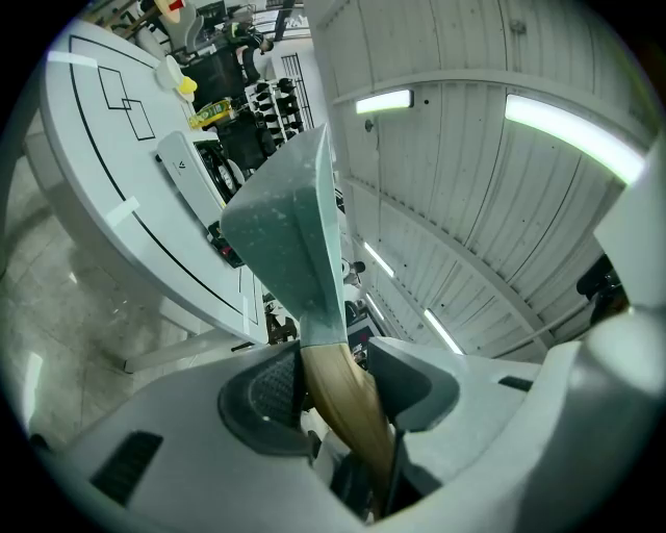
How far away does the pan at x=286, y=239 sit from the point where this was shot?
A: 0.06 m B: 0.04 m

A: 0.06 m

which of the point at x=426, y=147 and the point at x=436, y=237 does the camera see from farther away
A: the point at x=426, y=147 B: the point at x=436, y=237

B: the point at x=436, y=237

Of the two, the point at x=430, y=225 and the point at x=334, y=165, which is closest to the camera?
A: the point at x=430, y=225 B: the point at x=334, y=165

A: the point at x=430, y=225

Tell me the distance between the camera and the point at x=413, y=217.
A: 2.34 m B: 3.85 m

A: 2.34 m

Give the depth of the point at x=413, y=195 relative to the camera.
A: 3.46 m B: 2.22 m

B: 2.22 m

